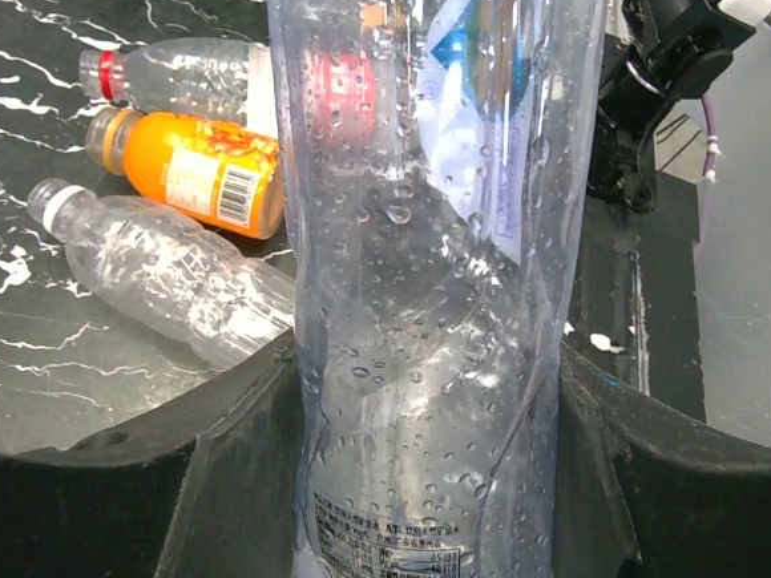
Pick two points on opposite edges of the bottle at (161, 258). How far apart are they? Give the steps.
Real size ≈ 6.6 cm
Edge pixels: (128, 316), (185, 217)
Size in pixels = √((185 - 128)² + (316 - 217)²) = 114 px
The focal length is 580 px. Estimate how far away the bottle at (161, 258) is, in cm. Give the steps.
Distance from the camera = focal length × real size / size in pixels = 580 × 6.6 / 114 = 33.6 cm
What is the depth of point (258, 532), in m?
0.097
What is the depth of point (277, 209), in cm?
35.2
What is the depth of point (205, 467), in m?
0.074
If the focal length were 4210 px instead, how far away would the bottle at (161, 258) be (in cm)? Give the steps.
Distance from the camera = focal length × real size / size in pixels = 4210 × 6.6 / 114 = 243.7 cm
